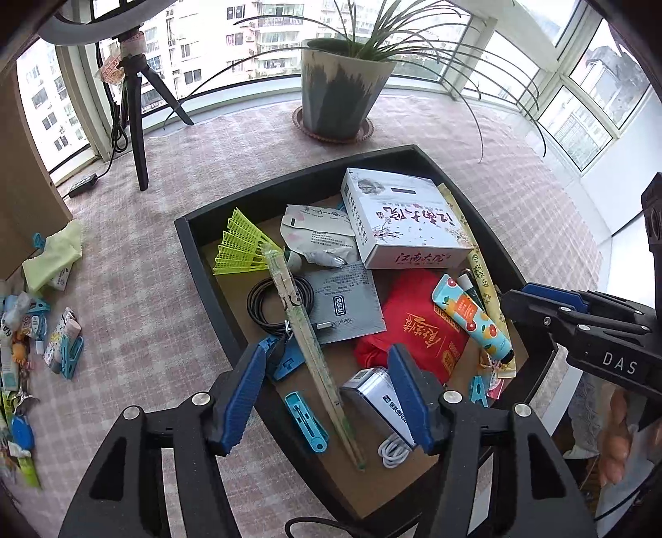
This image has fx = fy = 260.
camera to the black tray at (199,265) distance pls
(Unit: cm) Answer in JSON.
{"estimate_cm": 18.6}
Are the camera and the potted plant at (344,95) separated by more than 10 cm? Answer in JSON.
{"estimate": true}
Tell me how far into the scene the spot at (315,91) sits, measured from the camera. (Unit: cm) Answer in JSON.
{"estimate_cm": 26.3}
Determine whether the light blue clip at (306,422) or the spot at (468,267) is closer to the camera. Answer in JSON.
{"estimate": "light blue clip at (306,422)"}
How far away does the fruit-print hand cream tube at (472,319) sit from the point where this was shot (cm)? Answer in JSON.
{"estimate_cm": 20.4}
